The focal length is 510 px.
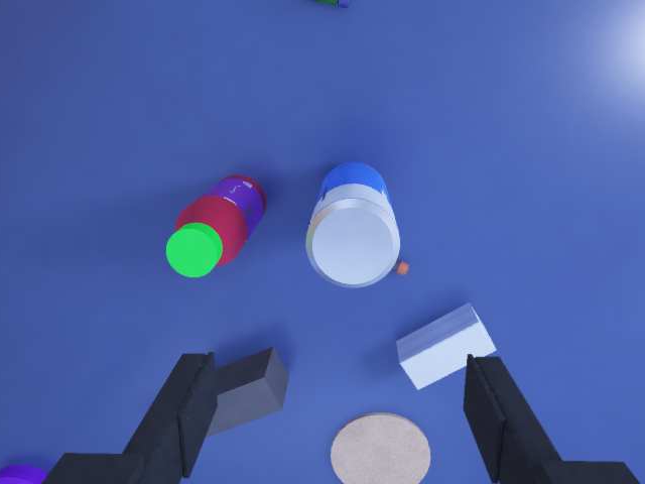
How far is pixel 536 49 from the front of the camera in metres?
0.373

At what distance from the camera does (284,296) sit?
0.445m

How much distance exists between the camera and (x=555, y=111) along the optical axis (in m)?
0.385

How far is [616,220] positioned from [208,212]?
31.6cm

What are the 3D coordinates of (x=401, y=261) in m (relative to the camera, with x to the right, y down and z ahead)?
(0.065, 0.016, 0.422)

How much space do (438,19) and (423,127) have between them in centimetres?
7.6

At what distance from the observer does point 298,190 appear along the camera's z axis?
41.5cm

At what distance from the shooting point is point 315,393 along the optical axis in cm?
47.2

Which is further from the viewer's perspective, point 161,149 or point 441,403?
point 441,403

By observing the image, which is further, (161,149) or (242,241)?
(161,149)

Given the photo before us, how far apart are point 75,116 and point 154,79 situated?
7.3 cm

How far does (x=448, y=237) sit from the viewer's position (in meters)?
0.419

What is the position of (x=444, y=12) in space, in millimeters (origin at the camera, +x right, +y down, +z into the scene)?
(88, -164, 369)

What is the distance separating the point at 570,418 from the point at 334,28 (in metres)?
0.392

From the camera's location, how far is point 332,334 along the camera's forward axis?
17.82 inches

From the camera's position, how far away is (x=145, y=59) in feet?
1.285

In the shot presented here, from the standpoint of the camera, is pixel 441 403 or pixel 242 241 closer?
pixel 242 241
